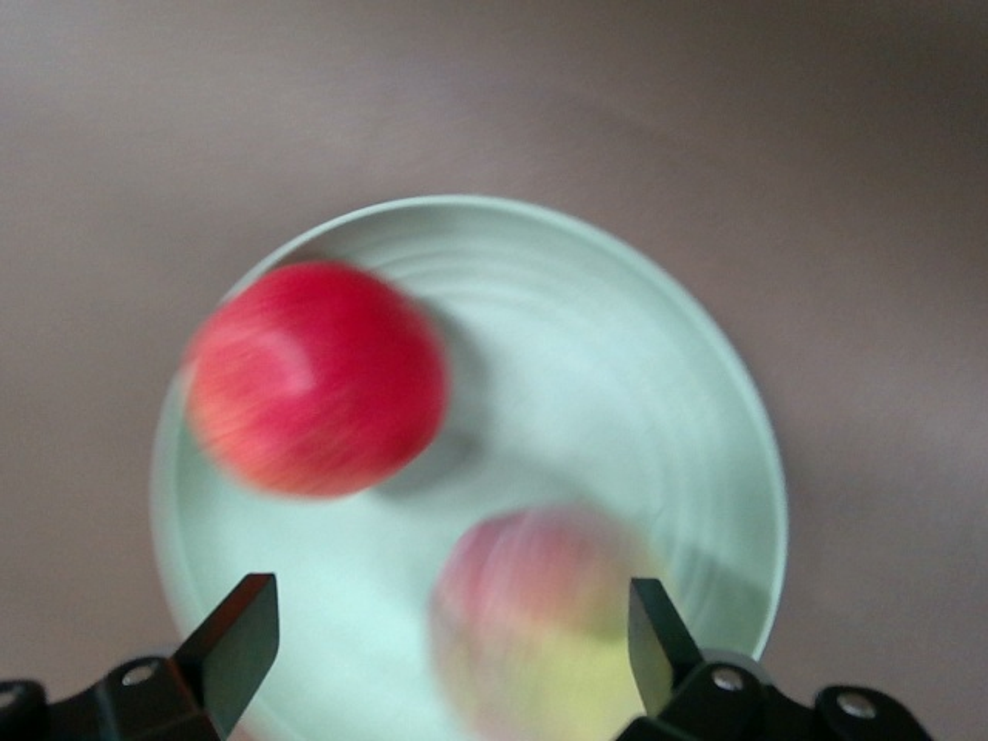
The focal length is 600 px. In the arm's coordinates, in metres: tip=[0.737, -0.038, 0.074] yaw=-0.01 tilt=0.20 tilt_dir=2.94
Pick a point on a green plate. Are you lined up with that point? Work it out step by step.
Green plate: at (602, 392)
Going straight down, the gripper lands at: (482, 548)
Offset right in the image ≈ 0.039 m
Offset up in the image ≈ 0.047 m
Image right, in the arm's axes = (cos(yaw), sin(yaw)) = (cos(-0.01), sin(-0.01)) = (1.000, -0.010)
Image up, in the arm's axes = (-sin(yaw), cos(yaw)) = (0.010, 1.000)
Move = offset right · image right + offset up · image up = 0.039 · (1.000, -0.010) + 0.047 · (0.010, 1.000) = (0.039, 0.047) m
New position = tip + move = (0.737, -0.038) + (0.039, 0.047) = (0.776, 0.009) m
Length of the move = √(0.039² + 0.047²) = 0.061 m
Lined up (within 0.02 m)? 0.061 ≥ 0.02, so no
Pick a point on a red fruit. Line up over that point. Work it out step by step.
Red fruit: at (317, 386)
Going straight down, the gripper lands at: (482, 548)
Offset right in the image ≈ -0.041 m
Offset up in the image ≈ 0.056 m
Image right, in the arm's axes = (cos(yaw), sin(yaw)) = (cos(-0.01), sin(-0.01)) = (1.000, -0.010)
Image up, in the arm's axes = (-sin(yaw), cos(yaw)) = (0.010, 1.000)
Move = offset right · image right + offset up · image up = -0.041 · (1.000, -0.010) + 0.056 · (0.010, 1.000) = (-0.040, 0.056) m
New position = tip + move = (0.737, -0.038) + (-0.040, 0.056) = (0.697, 0.018) m
Length of the move = √((-0.040)² + 0.056²) = 0.069 m
Already lined up (within 0.02 m)? 0.069 ≥ 0.02, so no
